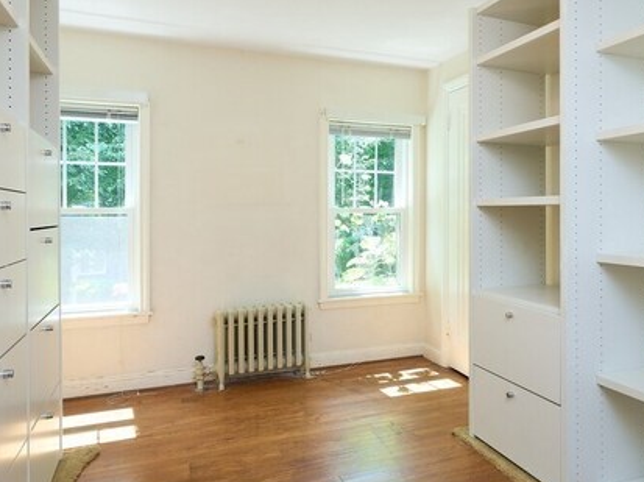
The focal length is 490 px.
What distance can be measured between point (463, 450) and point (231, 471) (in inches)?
45.3

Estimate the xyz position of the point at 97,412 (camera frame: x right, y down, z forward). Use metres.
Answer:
(-1.35, 1.04, 3.18)

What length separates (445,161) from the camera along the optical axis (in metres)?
3.78

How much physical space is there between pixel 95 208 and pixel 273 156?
4.11ft

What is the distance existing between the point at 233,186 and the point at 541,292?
225cm

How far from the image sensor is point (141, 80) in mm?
3454

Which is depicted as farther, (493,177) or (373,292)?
(373,292)

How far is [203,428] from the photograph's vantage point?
2.90 meters

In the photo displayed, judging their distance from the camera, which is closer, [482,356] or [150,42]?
[482,356]

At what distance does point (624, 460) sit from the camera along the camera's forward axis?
205 centimetres

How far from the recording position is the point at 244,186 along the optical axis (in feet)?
12.1

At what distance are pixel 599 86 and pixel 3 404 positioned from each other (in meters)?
2.41

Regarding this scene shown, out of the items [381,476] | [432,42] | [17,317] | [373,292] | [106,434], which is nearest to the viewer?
[17,317]

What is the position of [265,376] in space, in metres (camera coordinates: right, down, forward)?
(-0.40, 0.99, 3.71)

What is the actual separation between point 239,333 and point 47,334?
1418 mm

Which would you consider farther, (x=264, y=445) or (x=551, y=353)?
(x=264, y=445)

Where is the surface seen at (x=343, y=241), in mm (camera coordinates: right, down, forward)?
(186, -5, 3981)

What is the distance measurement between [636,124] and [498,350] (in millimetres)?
1205

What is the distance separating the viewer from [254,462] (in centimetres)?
248

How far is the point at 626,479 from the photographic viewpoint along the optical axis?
2.05m

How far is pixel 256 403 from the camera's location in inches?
128

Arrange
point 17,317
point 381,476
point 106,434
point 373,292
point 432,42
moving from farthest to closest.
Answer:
point 373,292
point 432,42
point 106,434
point 381,476
point 17,317

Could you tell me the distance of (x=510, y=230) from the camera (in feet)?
8.50
